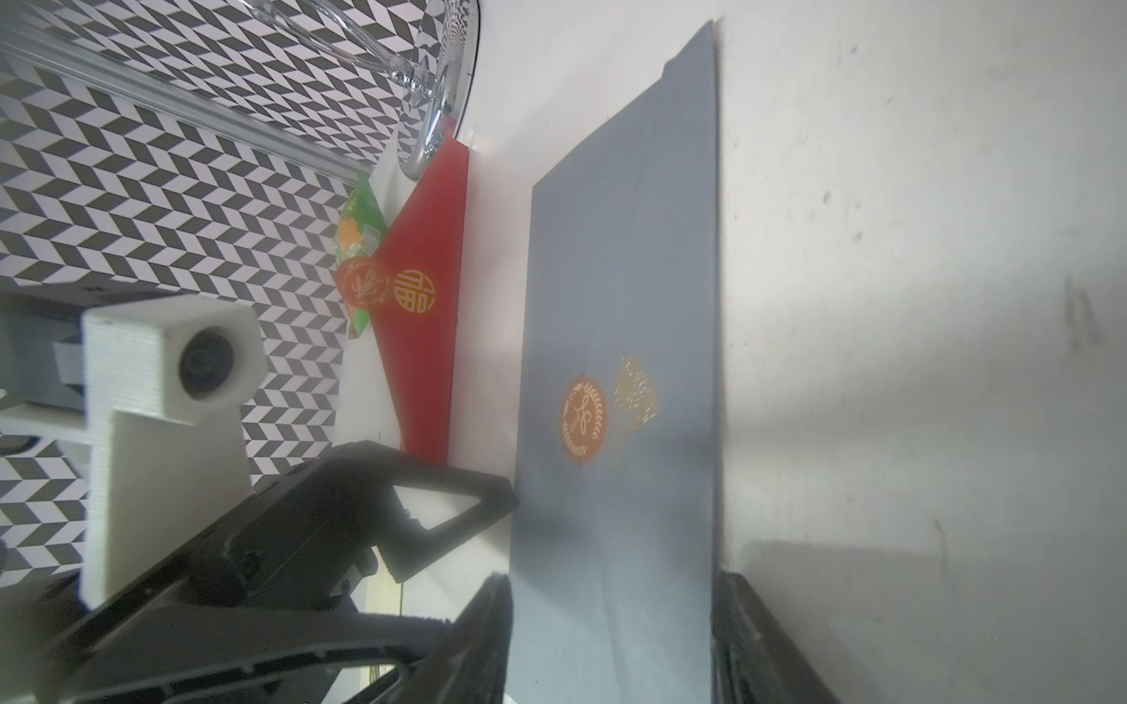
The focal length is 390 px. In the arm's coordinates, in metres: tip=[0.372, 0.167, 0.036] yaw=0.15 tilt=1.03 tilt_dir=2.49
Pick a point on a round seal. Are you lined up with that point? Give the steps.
Round seal: pixel (584, 402)
Spot straight below the gripper: (660, 572)
Error right in the picture ≈ -0.033 m
Error up in the picture ≈ 0.048 m
Picture right, in the arm's axes = (cos(yaw), sin(yaw)) = (cos(0.15), sin(0.15)) = (0.989, 0.149)
Picture up, in the arm's axes = (-sin(yaw), cos(yaw)) = (-0.149, 0.989)
Move = error right * picture right + error up * picture up = -0.033 * (0.989, 0.149) + 0.048 * (-0.149, 0.989) = (-0.040, 0.043) m
Goal = tip + move = (0.372, 0.167) + (-0.040, 0.043) = (0.332, 0.210) m
Distance to move = sqrt((-0.040)^2 + 0.043^2) = 0.059 m
Lined up (within 0.02 m)? 0.059 >= 0.02, so no
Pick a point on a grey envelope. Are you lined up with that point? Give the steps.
Grey envelope: pixel (612, 521)
Spot straight below the gripper: (660, 572)
Error right in the picture ≈ -0.020 m
Error up in the picture ≈ 0.010 m
Picture right, in the arm's axes = (cos(yaw), sin(yaw)) = (cos(0.15), sin(0.15)) = (0.989, 0.149)
Picture up, in the arm's axes = (-sin(yaw), cos(yaw)) = (-0.149, 0.989)
Move = error right * picture right + error up * picture up = -0.020 * (0.989, 0.149) + 0.010 * (-0.149, 0.989) = (-0.021, 0.007) m
Goal = tip + move = (0.372, 0.167) + (-0.021, 0.007) = (0.351, 0.174) m
Distance to move = sqrt((-0.021)^2 + 0.007^2) = 0.022 m
Lined up (within 0.02 m)? 0.022 >= 0.02, so no
